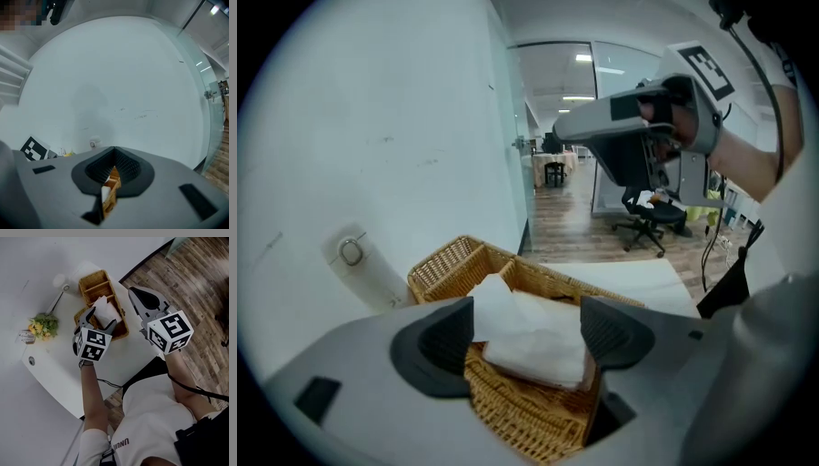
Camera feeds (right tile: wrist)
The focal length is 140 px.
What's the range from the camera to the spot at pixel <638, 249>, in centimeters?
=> 112.2 centimeters
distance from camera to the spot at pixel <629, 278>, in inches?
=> 8.2 inches
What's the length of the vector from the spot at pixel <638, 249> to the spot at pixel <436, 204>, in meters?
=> 1.574 meters
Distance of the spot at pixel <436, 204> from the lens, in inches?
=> 13.4 inches
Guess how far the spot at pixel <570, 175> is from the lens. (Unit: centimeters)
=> 306.3 centimeters
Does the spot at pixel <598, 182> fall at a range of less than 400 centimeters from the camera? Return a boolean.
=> True
